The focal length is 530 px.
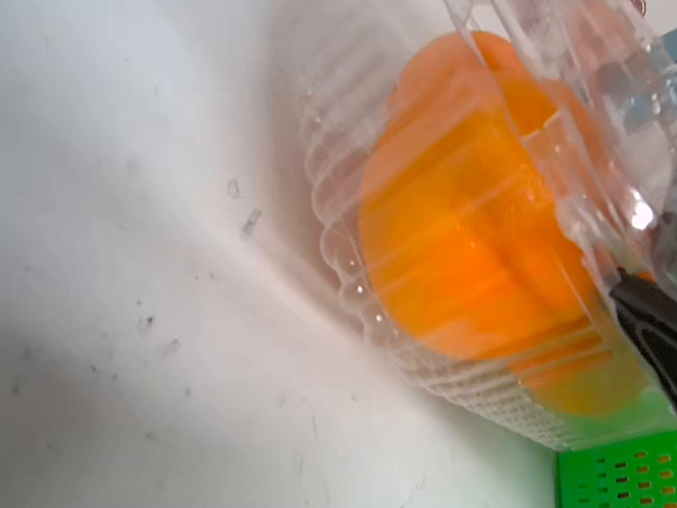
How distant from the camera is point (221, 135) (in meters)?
0.173

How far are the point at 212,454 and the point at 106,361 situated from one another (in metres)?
0.034

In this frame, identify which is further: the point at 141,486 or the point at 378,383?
the point at 378,383

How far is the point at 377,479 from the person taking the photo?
0.607ft

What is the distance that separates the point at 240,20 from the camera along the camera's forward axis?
0.192m

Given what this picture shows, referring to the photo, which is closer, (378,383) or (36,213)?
(36,213)

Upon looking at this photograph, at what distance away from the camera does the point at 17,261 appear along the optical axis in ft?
0.419

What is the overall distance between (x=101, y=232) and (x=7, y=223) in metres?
0.017

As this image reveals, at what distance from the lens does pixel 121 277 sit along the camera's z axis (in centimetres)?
14.1

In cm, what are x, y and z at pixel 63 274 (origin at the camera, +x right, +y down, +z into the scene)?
(-5.6, 0.5, 13.3)

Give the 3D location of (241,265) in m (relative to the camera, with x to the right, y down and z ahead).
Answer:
(-0.025, 0.004, 0.166)

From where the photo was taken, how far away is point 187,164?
16.1 centimetres

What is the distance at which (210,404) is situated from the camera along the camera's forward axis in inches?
5.86

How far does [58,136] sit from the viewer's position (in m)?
0.139

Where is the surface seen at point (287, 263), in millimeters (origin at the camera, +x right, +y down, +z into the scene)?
(-14, 3, 179)

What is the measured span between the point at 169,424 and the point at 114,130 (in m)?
0.068

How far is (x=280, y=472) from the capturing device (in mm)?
159

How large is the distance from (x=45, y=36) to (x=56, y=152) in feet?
0.085

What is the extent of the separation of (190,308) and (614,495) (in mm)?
249

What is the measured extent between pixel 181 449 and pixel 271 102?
0.106 m

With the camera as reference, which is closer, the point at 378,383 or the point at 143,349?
the point at 143,349
